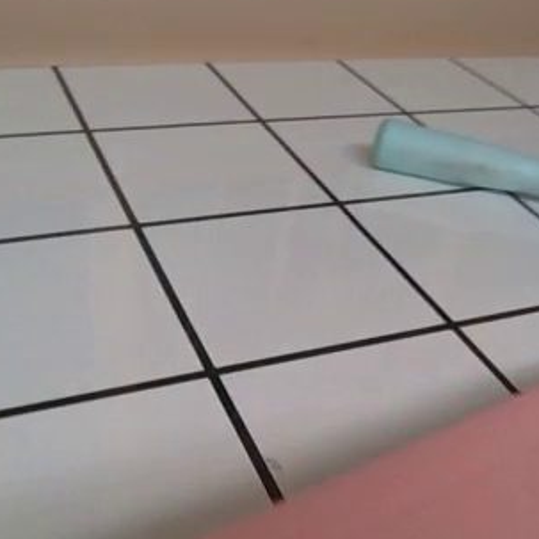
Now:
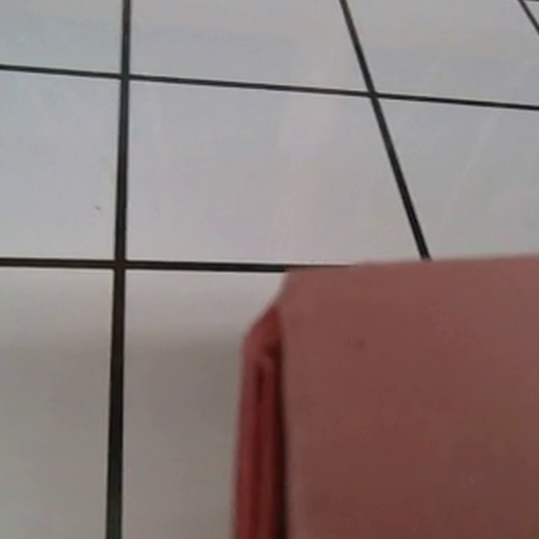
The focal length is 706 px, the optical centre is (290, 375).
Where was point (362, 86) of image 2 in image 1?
[124, 220]
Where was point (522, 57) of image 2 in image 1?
[271, 169]
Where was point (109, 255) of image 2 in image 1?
out of view
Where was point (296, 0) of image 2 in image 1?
[51, 158]
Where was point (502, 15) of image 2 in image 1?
[248, 137]
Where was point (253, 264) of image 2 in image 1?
[31, 404]
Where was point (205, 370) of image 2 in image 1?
out of view
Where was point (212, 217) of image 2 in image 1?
out of view
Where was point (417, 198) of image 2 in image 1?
[190, 308]
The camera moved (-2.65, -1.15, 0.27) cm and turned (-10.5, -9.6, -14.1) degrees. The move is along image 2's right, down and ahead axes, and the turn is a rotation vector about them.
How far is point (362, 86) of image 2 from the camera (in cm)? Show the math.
Same point in image 1: (124, 220)
Lens distortion: small
Without the rotation = (124, 220) rotated by (10.5, 9.6, 14.1) degrees = (298, 59)
Parallax in x = 298 − 362 = -64 px
Pixels from centre = 298 − 290 = 8 px
Depth = (focal length × move right − pixels from centre × move ahead) / parallax = (706 × (-2.65) − 8 × 0.27) / (-64) = (-1870.9 − 2.16) / (-64) = -1873.06 / (-64) = 29.3 cm
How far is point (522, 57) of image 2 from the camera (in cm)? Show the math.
Same point in image 1: (271, 169)
Lens distortion: small
Without the rotation = (271, 169) rotated by (10.5, 9.6, 14.1) degrees = (465, 32)
Parallax in x = 465 − 522 = -57 px
Pixels from centre = 465 − 290 = 175 px
Depth = (focal length × move right − pixels from centre × move ahead) / parallax = (706 × (-2.65) − 175 × 0.27) / (-57) = (-1870.9 − 47.25) / (-57) = -1918.15 / (-57) = 33.7 cm
